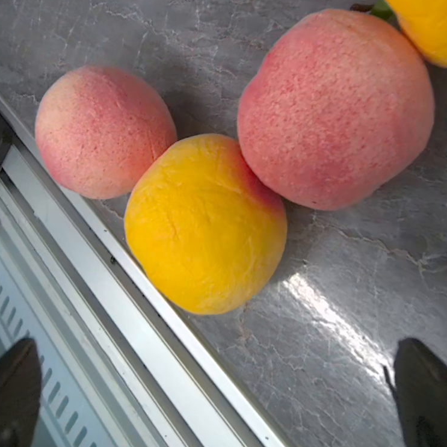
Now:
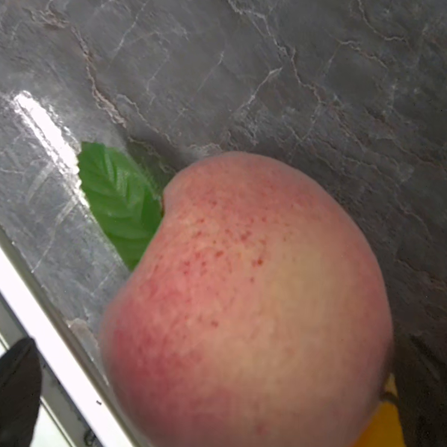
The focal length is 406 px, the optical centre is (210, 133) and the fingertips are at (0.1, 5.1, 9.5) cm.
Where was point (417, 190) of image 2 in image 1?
[222, 56]
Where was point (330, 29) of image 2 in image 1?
[163, 1]
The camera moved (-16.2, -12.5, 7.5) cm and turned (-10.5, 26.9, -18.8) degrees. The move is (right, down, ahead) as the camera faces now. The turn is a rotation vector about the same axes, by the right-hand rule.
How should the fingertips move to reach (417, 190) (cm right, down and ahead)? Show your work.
Match in image 1: (222, 56)
Lens distortion: small
Without the rotation = (222, 56) rotated by (10.5, -26.9, 18.8) degrees = (60, -61)
Disparity in x = 60 − 417 = -357 px
Pixels from centre = 60 − 210 = -150 px
Depth = (focal length × move right − pixels from centre × move ahead) / disparity = (406 × (-16.2) − (-150) × 7.5) / (-357) = (-6577.2 − (-1125)) / (-357) = -5452.2 / (-357) = 15.3 cm
Right of the camera = (x − centre x) × depth / focal length = (417 − 210) × 15.3 / 406 = 7.8 cm
Down from the camera = (y − centre y) × depth / focal length = (190 − 133) × 15.3 / 406 = 2.1 cm
From the fingertips = (right, down, depth) − fingertips = (7.8, 2.1, 15.3) − (0.1, 5.1, 9.5) = (7.7, -3.0, 5.8) cm
Would closing now pinch that exact spot? no
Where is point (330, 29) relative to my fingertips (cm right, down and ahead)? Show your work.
Match in image 1: (163, 1)
Lens distortion: small
Without the rotation = (163, 1) rotated by (10.5, -26.9, 18.8) degrees = (7, -165)
Disparity in x = 7 − 330 = -323 px
Pixels from centre = 7 − 210 = -203 px
Depth = (focal length × move right − pixels from centre × move ahead) / disparity = (406 × (-16.2) − (-203) × 7.5) / (-323) = (-6577.2 − (-1522.5)) / (-323) = -5054.7 / (-323) = 15.6 cm
Right of the camera ≈ 4.6 cm
Down from the camera ≈ -3.7 cm
From the fingertips = (right, down, depth) − fingertips = (4.6, -3.7, 15.6) − (0.1, 5.1, 9.5) = (4.5, -8.8, 6.1) cm
Would closing now pinch that exact spot? no
